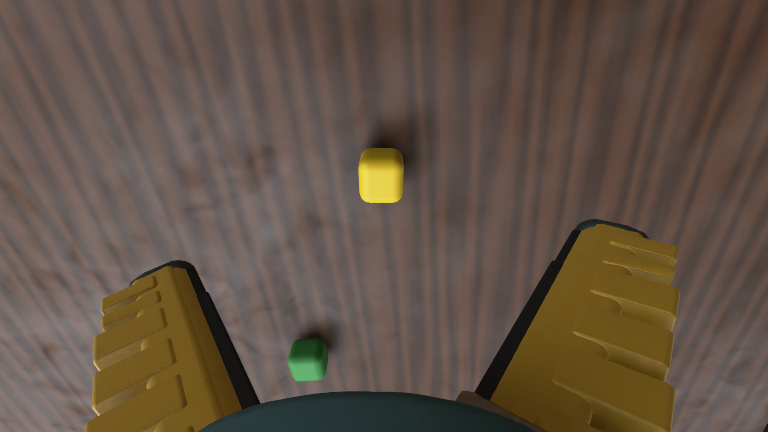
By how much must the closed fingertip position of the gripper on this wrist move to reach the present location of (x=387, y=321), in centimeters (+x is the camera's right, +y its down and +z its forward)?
(0.3, 5.9, 15.6)

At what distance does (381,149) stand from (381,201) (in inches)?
1.14

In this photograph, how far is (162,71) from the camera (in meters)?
0.188

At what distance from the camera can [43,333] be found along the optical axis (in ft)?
0.929

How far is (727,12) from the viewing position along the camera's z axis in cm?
17.2

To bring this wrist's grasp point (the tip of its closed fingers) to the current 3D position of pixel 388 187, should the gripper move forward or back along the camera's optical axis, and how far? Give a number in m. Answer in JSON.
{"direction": "forward", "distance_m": 0.074}

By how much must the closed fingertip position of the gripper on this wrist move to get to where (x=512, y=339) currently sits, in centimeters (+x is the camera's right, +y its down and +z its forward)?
(2.6, 0.4, -4.5)

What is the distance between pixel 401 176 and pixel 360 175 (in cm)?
2.2

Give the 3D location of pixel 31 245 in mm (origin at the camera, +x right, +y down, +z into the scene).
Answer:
(-237, 20, 243)

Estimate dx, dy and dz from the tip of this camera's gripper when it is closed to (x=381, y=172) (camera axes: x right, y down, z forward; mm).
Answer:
(-1, -43, 70)

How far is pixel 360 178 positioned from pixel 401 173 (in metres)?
0.022

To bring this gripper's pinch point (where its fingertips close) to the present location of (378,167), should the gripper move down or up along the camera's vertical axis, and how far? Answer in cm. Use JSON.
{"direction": "up", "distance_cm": 4.6}

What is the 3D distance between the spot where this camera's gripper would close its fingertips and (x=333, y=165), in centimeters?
11.2

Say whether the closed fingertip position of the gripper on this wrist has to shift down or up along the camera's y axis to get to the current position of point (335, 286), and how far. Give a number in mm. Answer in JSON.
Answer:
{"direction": "down", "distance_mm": 29}

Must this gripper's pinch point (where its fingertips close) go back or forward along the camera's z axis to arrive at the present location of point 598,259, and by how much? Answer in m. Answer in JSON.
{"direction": "back", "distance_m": 0.030}

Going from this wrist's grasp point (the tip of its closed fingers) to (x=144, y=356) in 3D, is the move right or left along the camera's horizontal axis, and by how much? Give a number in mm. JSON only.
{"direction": "left", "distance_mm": 50}

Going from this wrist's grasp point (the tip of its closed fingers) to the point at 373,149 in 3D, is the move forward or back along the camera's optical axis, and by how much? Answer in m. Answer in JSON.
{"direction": "forward", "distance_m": 0.083}

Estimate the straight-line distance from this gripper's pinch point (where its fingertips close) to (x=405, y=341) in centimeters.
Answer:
18.4

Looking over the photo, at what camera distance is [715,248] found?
0.237 metres

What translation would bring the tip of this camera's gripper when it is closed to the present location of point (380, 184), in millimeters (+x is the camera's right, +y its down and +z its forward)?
(-1, -37, 73)
